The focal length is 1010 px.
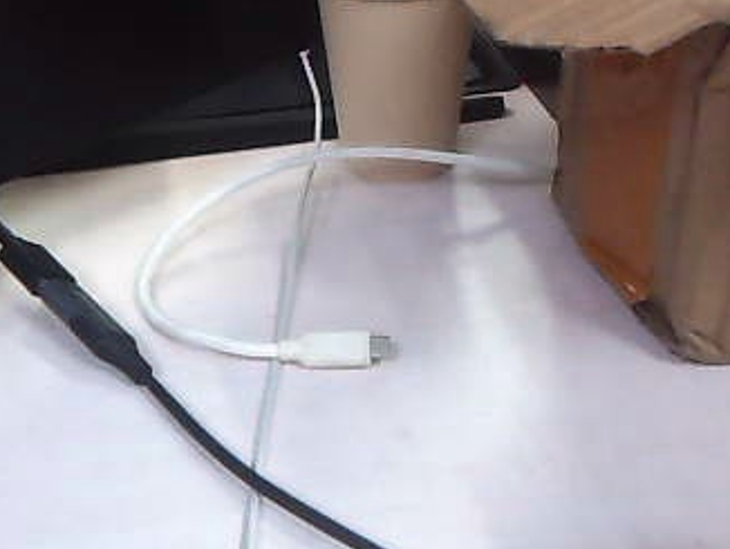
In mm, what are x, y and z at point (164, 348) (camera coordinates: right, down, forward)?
(-74, 27, 369)

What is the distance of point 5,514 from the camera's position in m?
0.302

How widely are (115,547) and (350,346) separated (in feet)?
0.354

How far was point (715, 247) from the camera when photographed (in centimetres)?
32.8

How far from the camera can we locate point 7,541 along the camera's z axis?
0.294 m

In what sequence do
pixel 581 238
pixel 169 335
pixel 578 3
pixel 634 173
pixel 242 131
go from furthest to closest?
pixel 242 131 → pixel 581 238 → pixel 169 335 → pixel 634 173 → pixel 578 3

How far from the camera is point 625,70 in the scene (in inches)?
13.21

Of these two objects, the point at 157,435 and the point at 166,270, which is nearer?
the point at 157,435

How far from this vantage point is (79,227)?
0.444m

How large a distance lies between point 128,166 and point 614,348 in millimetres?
250

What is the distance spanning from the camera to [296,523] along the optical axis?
29.9 centimetres

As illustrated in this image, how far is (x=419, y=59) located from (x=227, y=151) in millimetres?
117

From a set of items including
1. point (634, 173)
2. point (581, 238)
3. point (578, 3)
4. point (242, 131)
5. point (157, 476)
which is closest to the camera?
point (578, 3)

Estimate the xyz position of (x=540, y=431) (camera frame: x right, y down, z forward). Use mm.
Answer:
(55, 49, 330)

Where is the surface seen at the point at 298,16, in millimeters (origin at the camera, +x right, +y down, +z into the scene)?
(-30, -116, 455)

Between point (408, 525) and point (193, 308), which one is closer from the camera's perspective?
point (408, 525)

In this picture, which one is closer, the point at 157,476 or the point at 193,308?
the point at 157,476

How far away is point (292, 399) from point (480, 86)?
0.253 m

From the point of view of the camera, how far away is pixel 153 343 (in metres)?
0.372

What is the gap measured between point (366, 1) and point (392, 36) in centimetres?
1.9

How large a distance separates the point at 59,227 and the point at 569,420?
0.785 feet

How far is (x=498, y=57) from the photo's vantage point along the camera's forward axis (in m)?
0.559

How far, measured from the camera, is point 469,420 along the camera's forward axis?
335 millimetres
